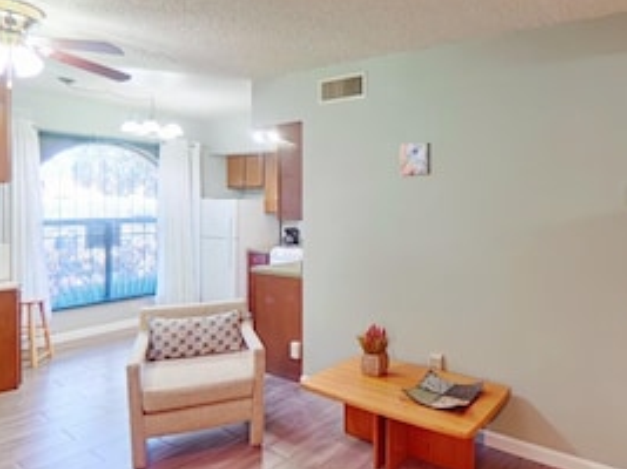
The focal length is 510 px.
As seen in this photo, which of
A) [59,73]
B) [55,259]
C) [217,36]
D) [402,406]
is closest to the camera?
[402,406]

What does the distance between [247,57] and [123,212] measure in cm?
339

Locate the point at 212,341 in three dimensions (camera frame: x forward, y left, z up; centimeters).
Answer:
(339, 61, -70)

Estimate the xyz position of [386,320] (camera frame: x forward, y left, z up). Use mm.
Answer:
(3359, -521, -583)

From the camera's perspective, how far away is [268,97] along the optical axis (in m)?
4.08

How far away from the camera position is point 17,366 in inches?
169

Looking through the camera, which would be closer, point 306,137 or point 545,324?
point 545,324

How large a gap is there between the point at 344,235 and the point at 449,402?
57.8 inches

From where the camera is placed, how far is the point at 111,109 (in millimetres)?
5984

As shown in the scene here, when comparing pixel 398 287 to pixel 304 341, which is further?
pixel 304 341

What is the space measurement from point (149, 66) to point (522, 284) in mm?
3017

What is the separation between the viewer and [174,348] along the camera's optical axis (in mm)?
3322

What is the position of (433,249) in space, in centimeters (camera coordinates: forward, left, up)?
(309, -78, -10)

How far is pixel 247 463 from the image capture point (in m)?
2.85

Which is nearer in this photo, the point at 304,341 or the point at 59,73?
the point at 304,341

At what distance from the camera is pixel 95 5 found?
9.08 ft

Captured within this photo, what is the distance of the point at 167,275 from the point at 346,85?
3.70 metres

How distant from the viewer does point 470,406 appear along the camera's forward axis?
2507 millimetres

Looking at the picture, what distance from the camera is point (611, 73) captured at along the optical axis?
2371 millimetres

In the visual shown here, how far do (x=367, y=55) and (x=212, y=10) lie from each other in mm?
1048

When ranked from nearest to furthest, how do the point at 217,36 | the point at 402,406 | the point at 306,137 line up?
the point at 402,406, the point at 217,36, the point at 306,137

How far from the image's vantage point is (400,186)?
325cm

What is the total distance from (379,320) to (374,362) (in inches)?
16.4
